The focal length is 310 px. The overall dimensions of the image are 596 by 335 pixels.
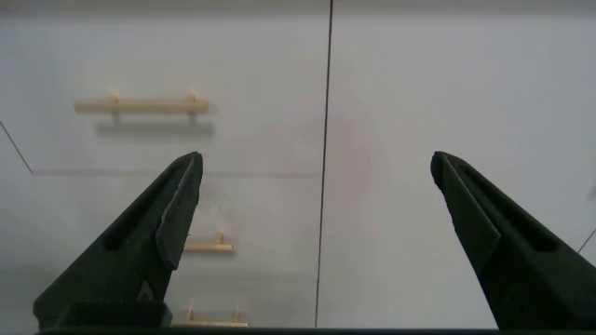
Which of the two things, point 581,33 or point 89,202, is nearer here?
point 581,33

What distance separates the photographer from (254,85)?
1.158 ft

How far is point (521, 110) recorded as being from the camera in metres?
0.37

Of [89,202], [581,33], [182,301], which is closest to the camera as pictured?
[581,33]

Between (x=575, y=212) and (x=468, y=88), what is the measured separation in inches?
11.93

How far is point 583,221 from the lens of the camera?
47.8 cm

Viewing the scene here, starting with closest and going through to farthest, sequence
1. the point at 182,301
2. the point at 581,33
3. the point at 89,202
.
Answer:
the point at 581,33
the point at 89,202
the point at 182,301

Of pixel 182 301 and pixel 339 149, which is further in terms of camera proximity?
pixel 182 301

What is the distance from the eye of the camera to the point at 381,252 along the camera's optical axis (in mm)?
512

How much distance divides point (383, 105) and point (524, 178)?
24.2 cm

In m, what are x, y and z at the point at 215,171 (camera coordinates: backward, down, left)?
(-0.425, 0.008, 0.113)

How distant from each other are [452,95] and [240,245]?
0.39 metres

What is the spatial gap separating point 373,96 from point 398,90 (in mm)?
29

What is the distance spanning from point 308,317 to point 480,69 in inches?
22.11

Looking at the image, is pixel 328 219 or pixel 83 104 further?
pixel 328 219

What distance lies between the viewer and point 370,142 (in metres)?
0.40

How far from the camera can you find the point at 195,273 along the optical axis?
560 millimetres

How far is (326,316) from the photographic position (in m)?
0.64

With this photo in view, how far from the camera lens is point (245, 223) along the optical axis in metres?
0.48

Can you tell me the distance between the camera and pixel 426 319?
64.4 centimetres

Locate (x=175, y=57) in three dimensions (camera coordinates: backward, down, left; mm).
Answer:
(-332, -120, 132)

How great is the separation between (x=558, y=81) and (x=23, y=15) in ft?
1.92

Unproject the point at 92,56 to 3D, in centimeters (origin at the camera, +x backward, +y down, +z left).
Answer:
(-32.9, -12.1, 22.3)
